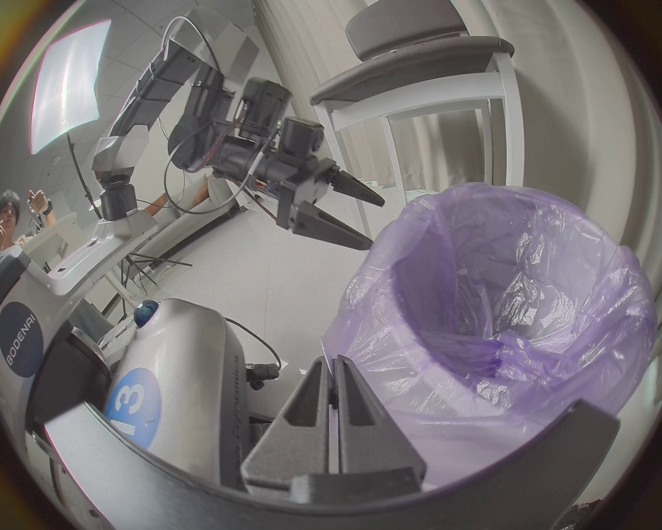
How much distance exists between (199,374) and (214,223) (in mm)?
2576

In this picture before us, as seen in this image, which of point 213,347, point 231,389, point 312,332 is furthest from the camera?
point 312,332

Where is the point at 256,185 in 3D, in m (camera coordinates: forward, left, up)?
(0.168, 0.076, 0.083)

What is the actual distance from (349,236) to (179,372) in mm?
195

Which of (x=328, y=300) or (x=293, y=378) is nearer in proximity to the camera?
(x=293, y=378)

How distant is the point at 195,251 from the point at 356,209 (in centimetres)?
188.3

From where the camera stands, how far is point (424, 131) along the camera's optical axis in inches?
21.10

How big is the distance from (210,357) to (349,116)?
42.3 centimetres

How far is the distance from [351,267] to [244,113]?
45.5 centimetres

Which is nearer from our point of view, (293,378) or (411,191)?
(293,378)

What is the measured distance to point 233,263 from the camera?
2.962 feet

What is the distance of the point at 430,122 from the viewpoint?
488 millimetres

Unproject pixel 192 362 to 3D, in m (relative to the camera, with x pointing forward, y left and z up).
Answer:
(0.130, 0.131, -0.092)

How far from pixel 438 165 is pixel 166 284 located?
78.74 inches

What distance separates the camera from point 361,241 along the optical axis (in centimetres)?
14.8

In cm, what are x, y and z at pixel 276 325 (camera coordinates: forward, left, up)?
(45.2, 14.4, -16.0)

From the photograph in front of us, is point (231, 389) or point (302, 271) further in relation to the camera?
point (302, 271)

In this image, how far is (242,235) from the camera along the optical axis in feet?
4.150

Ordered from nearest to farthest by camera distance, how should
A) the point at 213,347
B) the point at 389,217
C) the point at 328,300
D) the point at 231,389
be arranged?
1. the point at 231,389
2. the point at 213,347
3. the point at 328,300
4. the point at 389,217

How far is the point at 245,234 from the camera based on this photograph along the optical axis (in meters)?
1.253

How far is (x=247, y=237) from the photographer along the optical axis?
1.175 m

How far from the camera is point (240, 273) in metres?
0.780

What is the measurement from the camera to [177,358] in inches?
4.95
